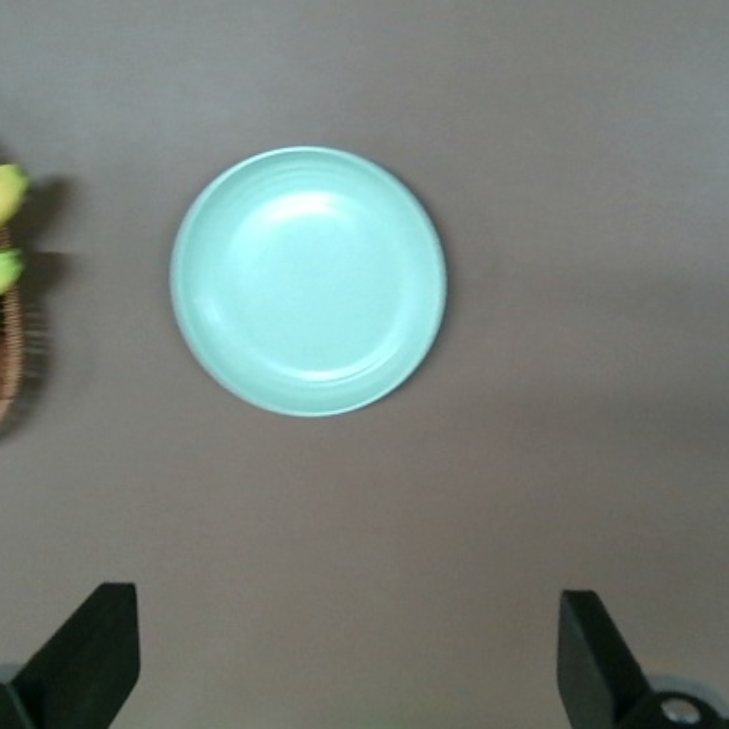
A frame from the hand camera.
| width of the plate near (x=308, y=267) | 201 millimeters |
